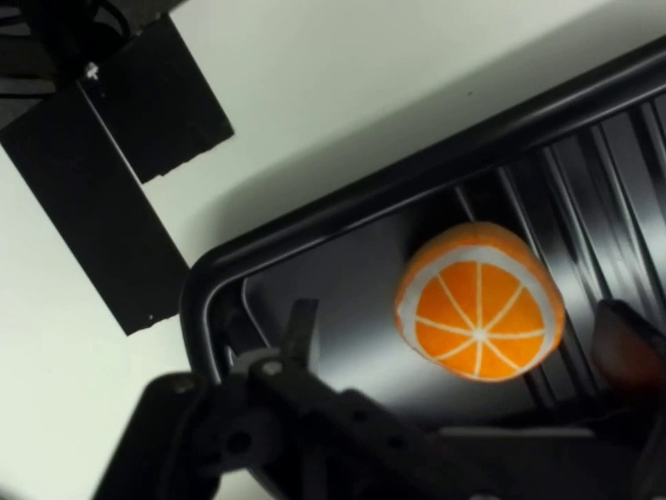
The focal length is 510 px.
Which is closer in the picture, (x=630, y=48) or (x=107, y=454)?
(x=630, y=48)

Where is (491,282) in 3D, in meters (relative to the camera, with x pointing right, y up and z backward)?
(0.052, -0.011, -0.164)

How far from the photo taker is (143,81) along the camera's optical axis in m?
0.207

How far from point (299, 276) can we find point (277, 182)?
41mm

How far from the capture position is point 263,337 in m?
0.233

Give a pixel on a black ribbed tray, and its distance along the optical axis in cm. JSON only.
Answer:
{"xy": [354, 221], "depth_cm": 17.9}

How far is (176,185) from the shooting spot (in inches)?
8.66

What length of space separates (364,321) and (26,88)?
17.0 centimetres

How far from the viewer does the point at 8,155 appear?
0.757 feet

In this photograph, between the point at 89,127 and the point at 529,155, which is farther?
the point at 89,127

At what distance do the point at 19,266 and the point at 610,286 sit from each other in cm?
26.4

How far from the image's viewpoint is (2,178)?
23.6cm

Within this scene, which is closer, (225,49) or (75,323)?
(225,49)

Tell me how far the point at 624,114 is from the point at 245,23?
0.139m

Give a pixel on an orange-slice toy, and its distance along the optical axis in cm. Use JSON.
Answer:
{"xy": [482, 302], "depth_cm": 16.4}

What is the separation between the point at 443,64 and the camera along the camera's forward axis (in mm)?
183

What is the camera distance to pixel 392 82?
0.618 ft

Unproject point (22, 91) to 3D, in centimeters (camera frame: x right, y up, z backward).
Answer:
(-12.7, 6.5, -21.5)

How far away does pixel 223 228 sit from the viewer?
0.223m
